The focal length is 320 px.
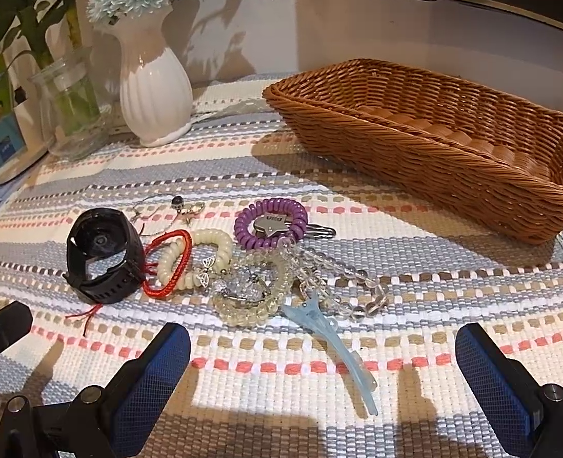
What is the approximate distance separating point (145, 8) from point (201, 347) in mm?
313

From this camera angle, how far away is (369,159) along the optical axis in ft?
0.80

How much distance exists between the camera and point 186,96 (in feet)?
1.16

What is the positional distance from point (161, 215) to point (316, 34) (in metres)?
0.32

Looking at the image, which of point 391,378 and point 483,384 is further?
point 391,378

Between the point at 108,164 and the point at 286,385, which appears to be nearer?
the point at 286,385

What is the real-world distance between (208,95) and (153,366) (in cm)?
41.7

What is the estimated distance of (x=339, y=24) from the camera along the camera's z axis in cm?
36.8

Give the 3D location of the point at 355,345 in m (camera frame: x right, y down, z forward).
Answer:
(0.037, 0.060, 0.151)

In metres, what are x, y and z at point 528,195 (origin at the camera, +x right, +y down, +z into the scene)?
(0.140, -0.020, 0.140)

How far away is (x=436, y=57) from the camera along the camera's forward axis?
14.58 inches

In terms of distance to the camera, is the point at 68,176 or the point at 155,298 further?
the point at 68,176

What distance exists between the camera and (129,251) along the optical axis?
189mm

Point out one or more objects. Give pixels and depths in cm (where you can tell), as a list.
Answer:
- clear bead bracelet [249,292]
- red cord bracelet [167,265]
- cream coil band [201,256]
- purple coil band [272,222]
- pale blue hair clip [332,336]: 15.6 cm
- brown wicker basket [440,144]: 16.9 cm

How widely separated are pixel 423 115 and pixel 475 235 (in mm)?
183

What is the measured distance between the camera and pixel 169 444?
121 mm

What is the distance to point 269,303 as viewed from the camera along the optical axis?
0.559ft

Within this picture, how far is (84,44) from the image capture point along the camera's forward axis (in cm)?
33.2
